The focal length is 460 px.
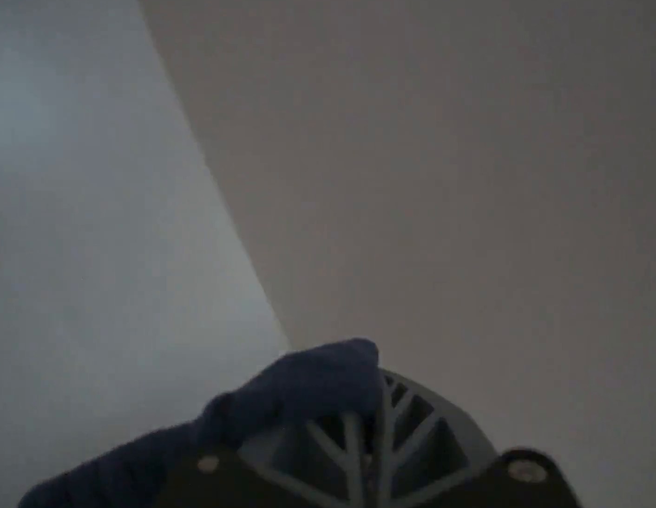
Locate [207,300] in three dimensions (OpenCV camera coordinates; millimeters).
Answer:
(-133, 51, 503)

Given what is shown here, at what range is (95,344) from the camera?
1.454 ft

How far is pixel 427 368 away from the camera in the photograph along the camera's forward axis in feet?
1.092

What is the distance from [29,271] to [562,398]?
447 mm

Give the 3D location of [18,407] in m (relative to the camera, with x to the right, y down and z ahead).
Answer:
(-0.291, 0.143, 0.405)

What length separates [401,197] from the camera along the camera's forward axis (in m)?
0.265

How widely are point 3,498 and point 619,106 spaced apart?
564 mm

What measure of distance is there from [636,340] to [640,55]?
0.122m

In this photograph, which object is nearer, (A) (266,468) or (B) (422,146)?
(A) (266,468)

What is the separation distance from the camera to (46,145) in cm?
41.5

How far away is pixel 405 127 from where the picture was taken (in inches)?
9.26

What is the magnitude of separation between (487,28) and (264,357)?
449 mm

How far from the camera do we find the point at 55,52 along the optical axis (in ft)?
1.356

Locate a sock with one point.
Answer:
(150, 490)

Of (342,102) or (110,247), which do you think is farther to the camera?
(110,247)

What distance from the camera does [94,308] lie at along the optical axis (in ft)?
1.451

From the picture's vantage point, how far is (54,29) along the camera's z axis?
0.410 m

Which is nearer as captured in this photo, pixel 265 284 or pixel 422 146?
pixel 422 146
